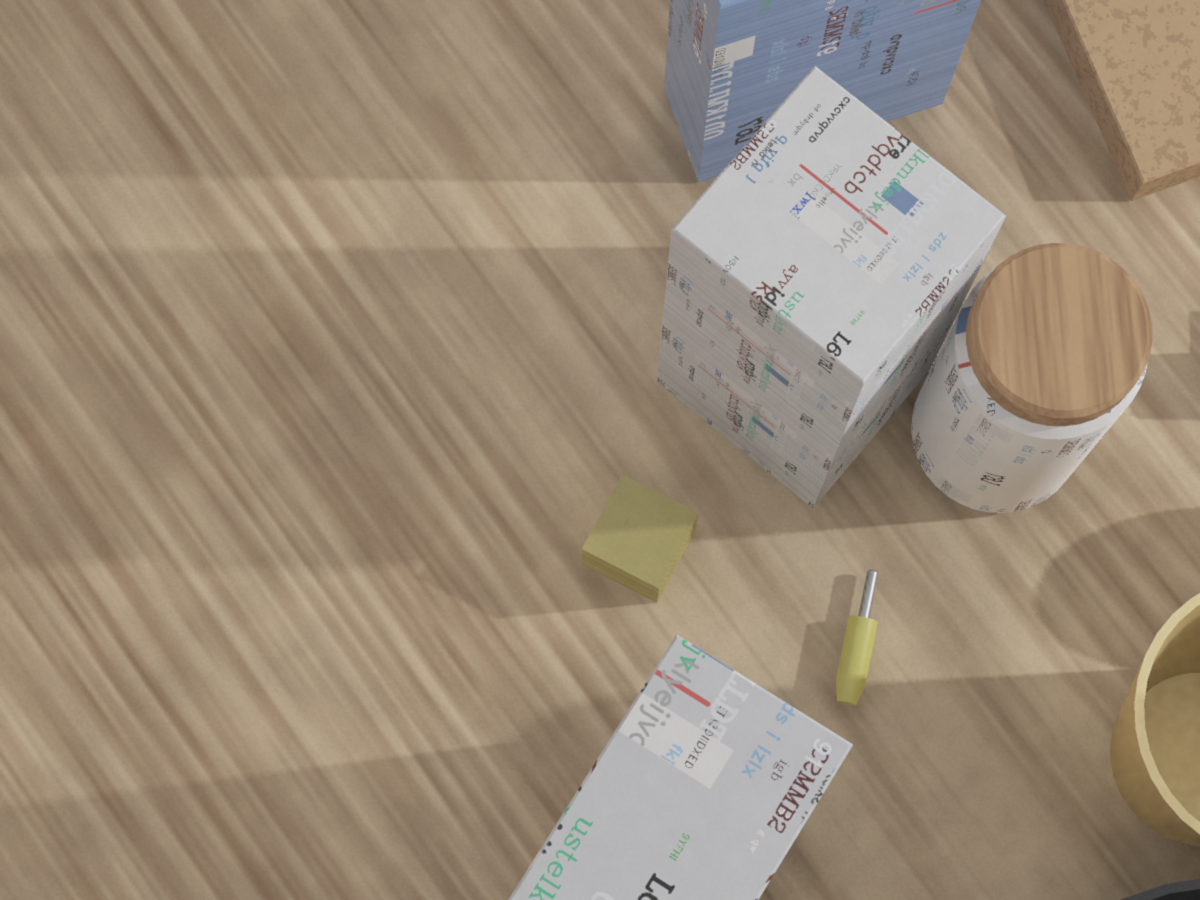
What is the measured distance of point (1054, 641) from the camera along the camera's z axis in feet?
3.058

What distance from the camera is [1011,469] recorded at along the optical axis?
869 millimetres

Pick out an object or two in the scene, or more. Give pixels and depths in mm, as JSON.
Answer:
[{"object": "plug", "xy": [857, 647], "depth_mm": 921}, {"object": "cube", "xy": [639, 538], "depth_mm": 909}]

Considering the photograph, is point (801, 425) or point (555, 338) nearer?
point (801, 425)

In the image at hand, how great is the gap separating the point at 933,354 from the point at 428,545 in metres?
0.192

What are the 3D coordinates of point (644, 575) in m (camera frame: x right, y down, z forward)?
(0.015, 0.043, 0.906)

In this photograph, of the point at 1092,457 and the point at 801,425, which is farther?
the point at 1092,457

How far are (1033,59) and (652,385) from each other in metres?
0.191

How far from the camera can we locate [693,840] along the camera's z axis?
712 millimetres

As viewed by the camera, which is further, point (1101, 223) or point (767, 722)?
point (1101, 223)

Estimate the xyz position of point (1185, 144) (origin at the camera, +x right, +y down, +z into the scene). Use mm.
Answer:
(212, -111, 950)

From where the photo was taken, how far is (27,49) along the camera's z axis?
981mm

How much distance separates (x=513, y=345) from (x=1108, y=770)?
0.261 metres

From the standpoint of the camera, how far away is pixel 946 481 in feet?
3.028

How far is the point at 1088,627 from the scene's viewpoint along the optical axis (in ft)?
3.062

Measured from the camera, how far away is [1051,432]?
32.34 inches

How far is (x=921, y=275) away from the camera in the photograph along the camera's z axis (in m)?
0.772

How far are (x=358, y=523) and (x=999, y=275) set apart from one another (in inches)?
10.20
